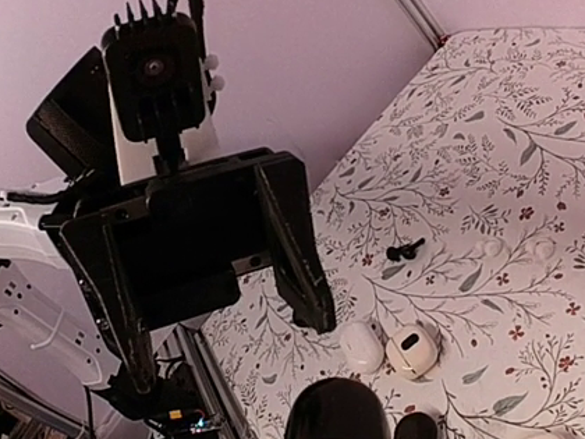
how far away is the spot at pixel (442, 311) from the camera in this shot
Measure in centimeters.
~44.9 centimetres.

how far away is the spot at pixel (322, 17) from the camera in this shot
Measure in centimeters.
~78.9 centimetres.

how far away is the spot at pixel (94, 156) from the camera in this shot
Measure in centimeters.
~25.5 centimetres.

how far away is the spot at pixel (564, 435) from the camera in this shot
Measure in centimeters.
~28.4 centimetres.

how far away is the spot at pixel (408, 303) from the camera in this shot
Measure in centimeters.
~48.7 centimetres.

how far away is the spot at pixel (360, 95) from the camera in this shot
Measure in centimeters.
~85.6 centimetres.

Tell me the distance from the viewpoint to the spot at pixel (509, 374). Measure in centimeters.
~35.2 centimetres.

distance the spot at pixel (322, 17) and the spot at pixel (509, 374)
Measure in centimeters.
~66.5 centimetres.

